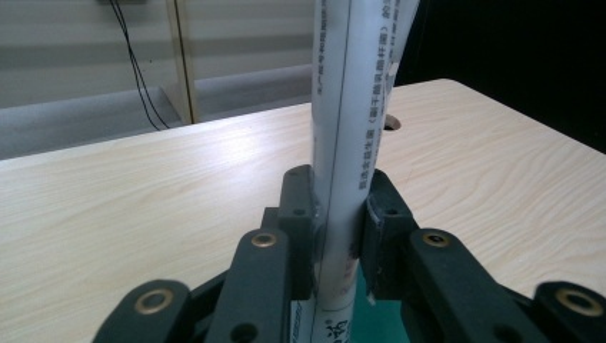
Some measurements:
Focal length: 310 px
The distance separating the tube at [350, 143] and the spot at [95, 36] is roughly 1397 mm.
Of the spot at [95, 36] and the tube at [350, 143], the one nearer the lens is the tube at [350, 143].
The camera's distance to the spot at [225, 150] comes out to 354 mm.
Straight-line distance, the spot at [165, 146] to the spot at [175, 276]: 170 mm.
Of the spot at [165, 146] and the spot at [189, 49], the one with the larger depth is the spot at [189, 49].
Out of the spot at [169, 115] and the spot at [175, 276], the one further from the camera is the spot at [169, 115].
